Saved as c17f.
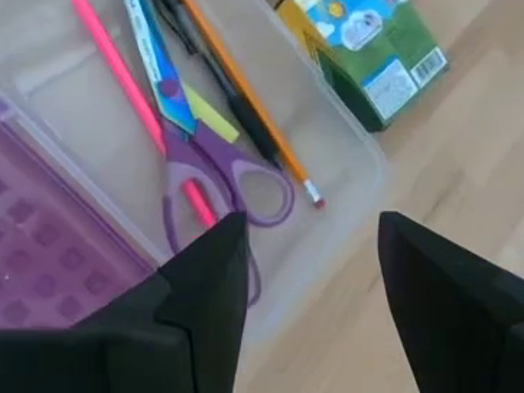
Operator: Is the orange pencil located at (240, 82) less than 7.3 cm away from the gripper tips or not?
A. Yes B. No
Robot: B
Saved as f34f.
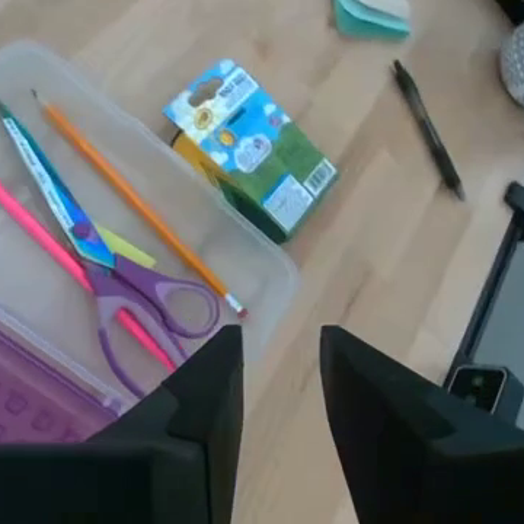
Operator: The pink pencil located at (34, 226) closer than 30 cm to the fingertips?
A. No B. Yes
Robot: B
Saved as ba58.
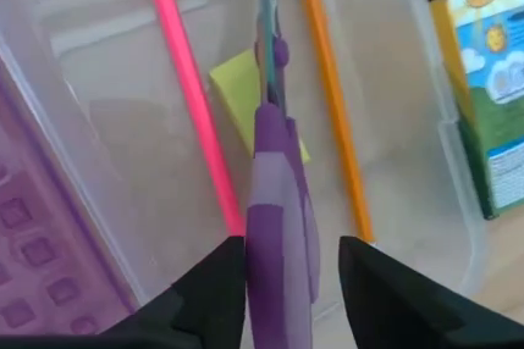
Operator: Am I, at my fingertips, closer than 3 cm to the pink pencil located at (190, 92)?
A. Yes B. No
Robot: B
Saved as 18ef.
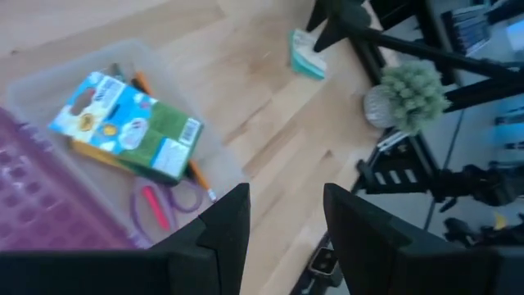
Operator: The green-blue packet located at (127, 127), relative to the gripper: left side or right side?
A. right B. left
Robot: B
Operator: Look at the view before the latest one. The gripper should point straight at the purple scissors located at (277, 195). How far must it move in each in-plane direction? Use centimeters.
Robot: left 0.5 cm, then up 1.6 cm
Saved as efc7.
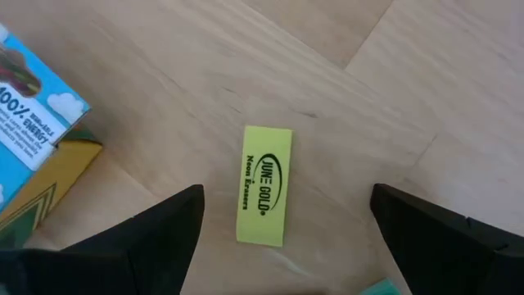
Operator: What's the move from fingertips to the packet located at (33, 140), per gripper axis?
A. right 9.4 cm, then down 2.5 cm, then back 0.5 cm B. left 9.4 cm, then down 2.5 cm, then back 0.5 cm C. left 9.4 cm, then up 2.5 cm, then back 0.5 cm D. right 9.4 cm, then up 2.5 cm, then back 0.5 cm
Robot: C
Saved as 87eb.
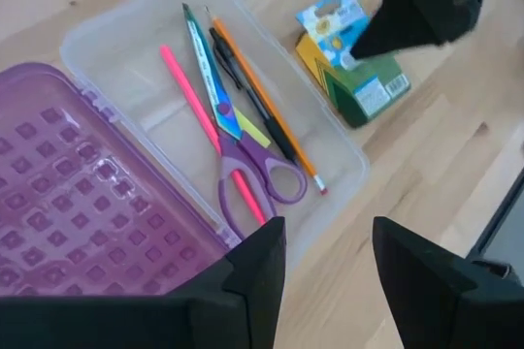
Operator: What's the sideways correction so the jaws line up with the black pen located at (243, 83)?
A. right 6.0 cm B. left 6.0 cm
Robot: B
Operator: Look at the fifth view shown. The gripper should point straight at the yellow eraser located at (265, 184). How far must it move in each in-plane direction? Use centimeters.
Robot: left 0.9 cm, then up 0.4 cm
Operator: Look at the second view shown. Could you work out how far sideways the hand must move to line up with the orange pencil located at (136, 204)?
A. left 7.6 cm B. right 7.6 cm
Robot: A
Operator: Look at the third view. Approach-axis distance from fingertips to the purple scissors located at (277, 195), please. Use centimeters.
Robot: 0.6 cm
